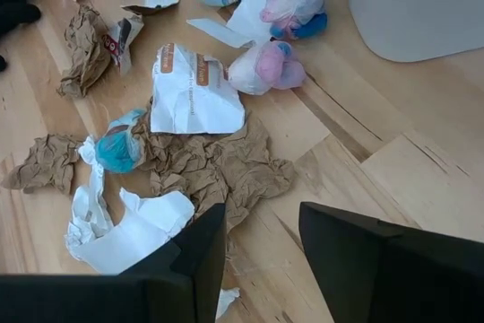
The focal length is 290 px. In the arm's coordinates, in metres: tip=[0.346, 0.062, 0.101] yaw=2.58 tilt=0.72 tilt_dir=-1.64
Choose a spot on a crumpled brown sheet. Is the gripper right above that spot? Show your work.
Crumpled brown sheet: at (215, 166)
Where the gripper would land: (308, 226)
Error right in the picture ~ -0.069 m
Error up in the picture ~ 0.048 m
Picture right, in the arm's axes = (cos(yaw), sin(yaw)) = (cos(2.58), sin(2.58)) = (-0.846, 0.533)
Picture up, in the arm's axes = (-sin(yaw), cos(yaw)) = (-0.533, -0.846)
Move = error right * picture right + error up * picture up = -0.069 * (-0.846, 0.533) + 0.048 * (-0.533, -0.846) = (0.033, -0.077) m
Target = tip + move = (0.346, 0.062) + (0.033, -0.077) = (0.379, -0.015) m
Distance to move = sqrt(0.033**2 + (-0.077)**2) = 0.084 m
Lined up (within 0.02 m)? 0.084 >= 0.02, so no
